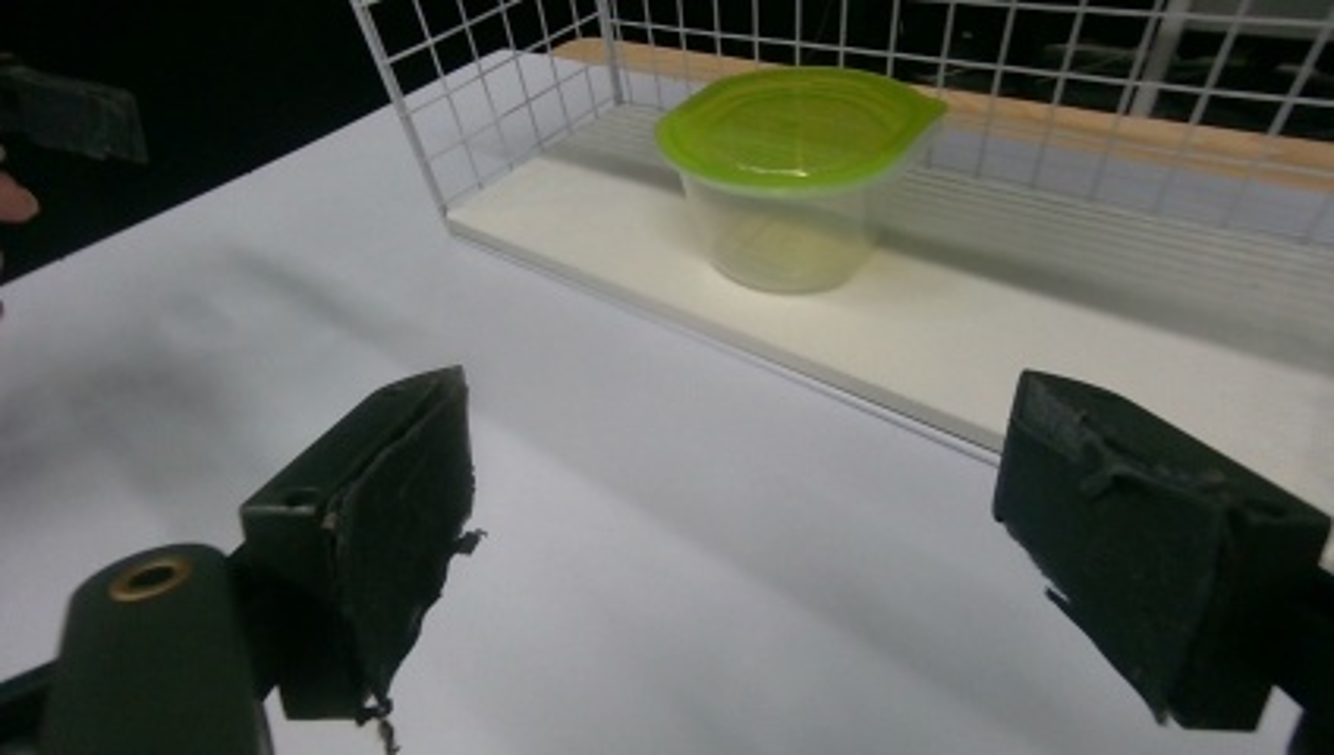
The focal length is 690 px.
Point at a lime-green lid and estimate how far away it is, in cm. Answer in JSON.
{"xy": [784, 130], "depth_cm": 26.9}
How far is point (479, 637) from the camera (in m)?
0.214
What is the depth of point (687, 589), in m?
0.217
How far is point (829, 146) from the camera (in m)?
0.256
